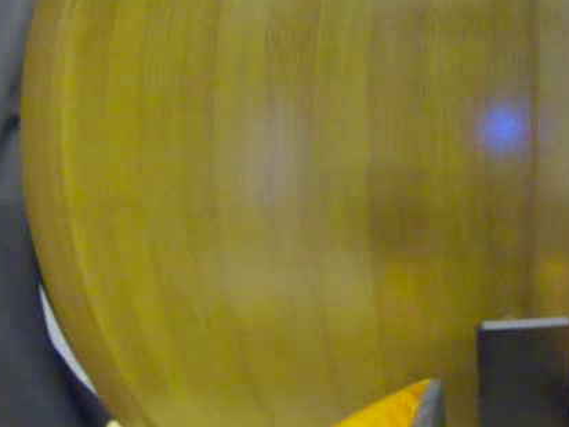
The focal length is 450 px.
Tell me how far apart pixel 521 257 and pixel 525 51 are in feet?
0.33

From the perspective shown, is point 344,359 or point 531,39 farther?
point 344,359

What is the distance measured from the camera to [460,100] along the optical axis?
158 millimetres

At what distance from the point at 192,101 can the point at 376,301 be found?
5.18 inches

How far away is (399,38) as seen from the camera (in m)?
0.16

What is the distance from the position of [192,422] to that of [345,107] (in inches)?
9.60

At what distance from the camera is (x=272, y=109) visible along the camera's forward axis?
0.19 metres

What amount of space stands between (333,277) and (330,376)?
0.06 meters

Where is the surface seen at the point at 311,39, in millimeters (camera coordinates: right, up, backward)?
(7, 81, -174)

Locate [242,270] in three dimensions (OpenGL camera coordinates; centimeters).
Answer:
(-2.2, -3.0, -21.3)

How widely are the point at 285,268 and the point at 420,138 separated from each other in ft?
0.30

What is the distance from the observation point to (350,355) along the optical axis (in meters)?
0.21

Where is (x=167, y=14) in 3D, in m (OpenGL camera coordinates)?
(-0.068, 0.102, -0.196)

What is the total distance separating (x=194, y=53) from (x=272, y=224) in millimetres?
95

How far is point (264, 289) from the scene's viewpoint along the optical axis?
21.2 cm

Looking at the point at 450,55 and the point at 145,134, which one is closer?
the point at 450,55

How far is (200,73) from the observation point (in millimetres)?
196

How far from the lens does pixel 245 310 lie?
21.9cm

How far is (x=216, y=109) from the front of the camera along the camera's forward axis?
0.20m

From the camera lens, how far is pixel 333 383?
0.21 meters

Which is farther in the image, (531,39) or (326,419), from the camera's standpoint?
(326,419)
